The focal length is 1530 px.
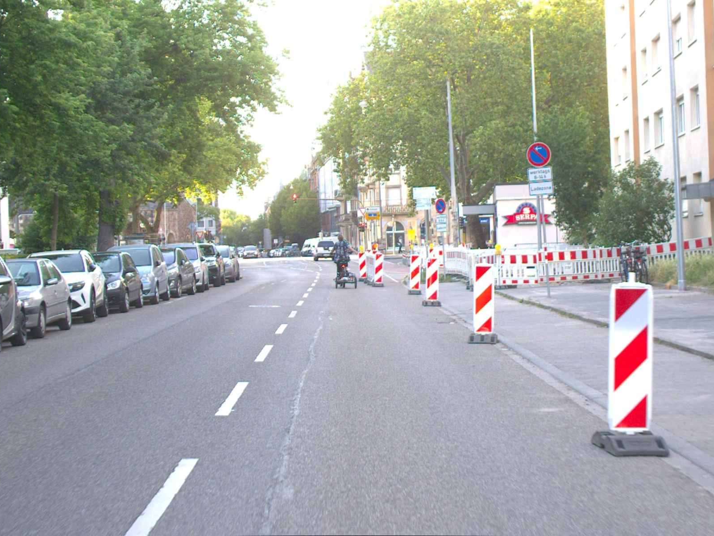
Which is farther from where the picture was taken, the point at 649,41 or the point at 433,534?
the point at 649,41

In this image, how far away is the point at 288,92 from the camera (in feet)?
203

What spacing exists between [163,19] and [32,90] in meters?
20.2

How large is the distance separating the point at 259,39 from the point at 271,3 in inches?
65.5

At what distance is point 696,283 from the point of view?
36.3m

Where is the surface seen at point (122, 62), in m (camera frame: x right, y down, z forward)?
(-6.47, -5.62, 42.06)

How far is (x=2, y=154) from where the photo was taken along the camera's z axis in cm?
3913

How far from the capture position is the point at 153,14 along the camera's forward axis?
196 feet

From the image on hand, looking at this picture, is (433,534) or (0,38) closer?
(433,534)

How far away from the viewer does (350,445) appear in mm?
11672

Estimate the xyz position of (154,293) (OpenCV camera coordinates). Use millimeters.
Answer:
(-5128, 644, 38619)

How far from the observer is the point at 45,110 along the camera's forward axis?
40.8 metres

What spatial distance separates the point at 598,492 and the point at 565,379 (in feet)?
26.2

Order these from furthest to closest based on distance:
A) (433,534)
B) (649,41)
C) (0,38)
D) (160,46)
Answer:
1. (649,41)
2. (160,46)
3. (0,38)
4. (433,534)

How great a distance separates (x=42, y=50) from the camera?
1536 inches

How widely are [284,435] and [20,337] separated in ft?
38.7

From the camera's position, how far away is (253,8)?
66044 millimetres

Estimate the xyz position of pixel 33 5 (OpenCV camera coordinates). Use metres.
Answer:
(-8.16, -6.57, 38.56)

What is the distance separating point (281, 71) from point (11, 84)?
80.9 feet

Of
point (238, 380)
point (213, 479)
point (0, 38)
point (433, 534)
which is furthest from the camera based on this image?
point (0, 38)

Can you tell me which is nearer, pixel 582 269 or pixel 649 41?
pixel 582 269

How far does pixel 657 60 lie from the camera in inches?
2441

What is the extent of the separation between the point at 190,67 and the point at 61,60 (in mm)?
25700
